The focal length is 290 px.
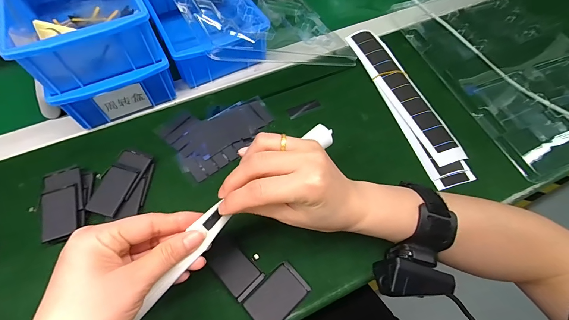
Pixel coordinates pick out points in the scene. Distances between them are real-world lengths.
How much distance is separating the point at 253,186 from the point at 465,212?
0.20 metres

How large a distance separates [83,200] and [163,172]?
0.284 ft

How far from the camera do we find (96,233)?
0.19 metres

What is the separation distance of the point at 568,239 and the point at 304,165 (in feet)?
0.88

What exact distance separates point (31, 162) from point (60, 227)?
0.12 meters

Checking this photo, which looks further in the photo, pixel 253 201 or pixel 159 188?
pixel 159 188

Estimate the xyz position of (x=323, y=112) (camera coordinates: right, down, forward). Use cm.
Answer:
(5.3, -6.6, 40.0)

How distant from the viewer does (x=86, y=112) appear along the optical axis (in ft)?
1.15

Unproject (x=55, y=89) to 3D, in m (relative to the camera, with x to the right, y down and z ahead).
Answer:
(-0.245, -0.075, 0.313)

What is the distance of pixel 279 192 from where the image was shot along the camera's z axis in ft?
0.68

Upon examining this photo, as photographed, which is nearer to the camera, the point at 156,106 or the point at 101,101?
the point at 101,101

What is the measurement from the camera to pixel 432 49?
0.46 metres

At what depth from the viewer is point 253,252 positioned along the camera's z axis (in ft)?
0.99

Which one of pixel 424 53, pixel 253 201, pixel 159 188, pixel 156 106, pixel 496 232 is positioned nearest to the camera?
pixel 253 201

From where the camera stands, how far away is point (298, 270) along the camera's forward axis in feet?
0.96

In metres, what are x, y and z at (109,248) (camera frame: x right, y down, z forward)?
(-0.115, 0.058, 0.191)

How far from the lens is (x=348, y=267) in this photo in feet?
0.97

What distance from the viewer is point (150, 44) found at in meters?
0.33

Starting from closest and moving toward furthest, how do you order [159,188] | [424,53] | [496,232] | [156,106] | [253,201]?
1. [253,201]
2. [496,232]
3. [159,188]
4. [156,106]
5. [424,53]

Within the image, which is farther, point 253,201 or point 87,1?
point 87,1

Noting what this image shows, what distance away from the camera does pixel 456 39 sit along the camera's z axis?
50.0cm

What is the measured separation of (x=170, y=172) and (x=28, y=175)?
16.8 cm

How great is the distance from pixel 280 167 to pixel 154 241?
0.12 m
